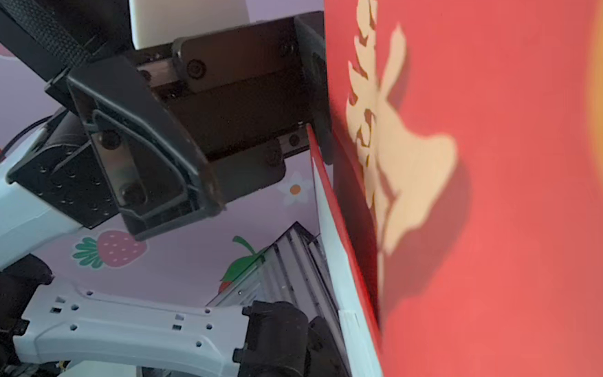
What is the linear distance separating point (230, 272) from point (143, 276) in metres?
0.136

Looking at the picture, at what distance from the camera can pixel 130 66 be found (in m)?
0.198

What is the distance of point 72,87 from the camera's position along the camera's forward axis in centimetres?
19.9

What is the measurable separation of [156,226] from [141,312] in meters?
0.310

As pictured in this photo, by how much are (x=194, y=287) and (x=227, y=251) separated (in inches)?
3.28

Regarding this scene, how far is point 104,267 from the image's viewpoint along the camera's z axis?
801 mm

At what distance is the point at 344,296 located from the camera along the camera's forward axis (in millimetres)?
153

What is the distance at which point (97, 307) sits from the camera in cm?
48.5

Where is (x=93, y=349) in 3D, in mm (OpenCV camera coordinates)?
(-179, 135, 469)

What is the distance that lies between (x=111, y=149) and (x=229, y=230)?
0.632 metres

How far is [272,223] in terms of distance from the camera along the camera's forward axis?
844 mm

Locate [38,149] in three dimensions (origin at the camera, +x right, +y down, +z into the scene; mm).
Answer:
(-150, -22, 314)

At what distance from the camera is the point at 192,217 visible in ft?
0.641

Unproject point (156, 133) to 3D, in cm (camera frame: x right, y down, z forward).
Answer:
(-4.9, -1.9, 18.1)

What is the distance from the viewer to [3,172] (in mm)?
350

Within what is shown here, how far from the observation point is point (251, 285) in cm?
83.2
